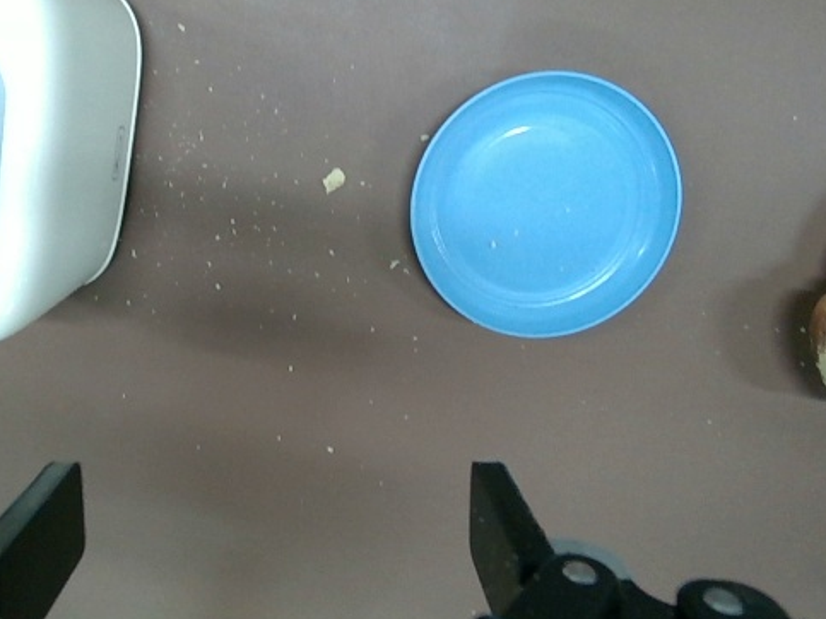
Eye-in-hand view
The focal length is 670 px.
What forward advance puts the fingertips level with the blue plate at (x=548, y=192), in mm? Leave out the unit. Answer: 340
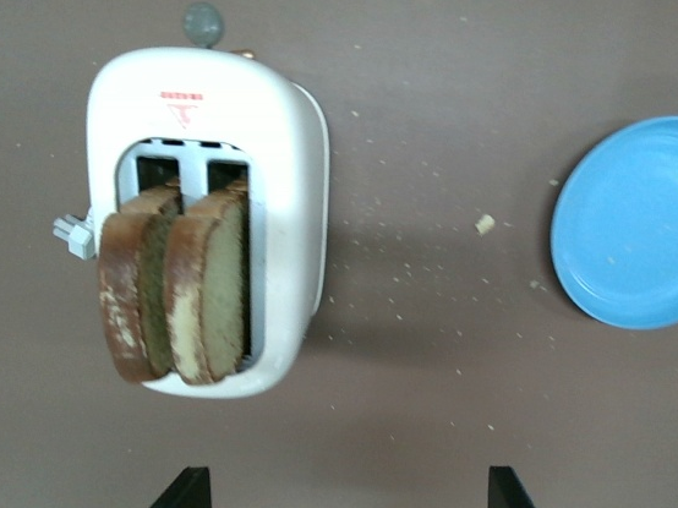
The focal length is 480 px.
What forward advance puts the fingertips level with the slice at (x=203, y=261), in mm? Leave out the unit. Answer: 79
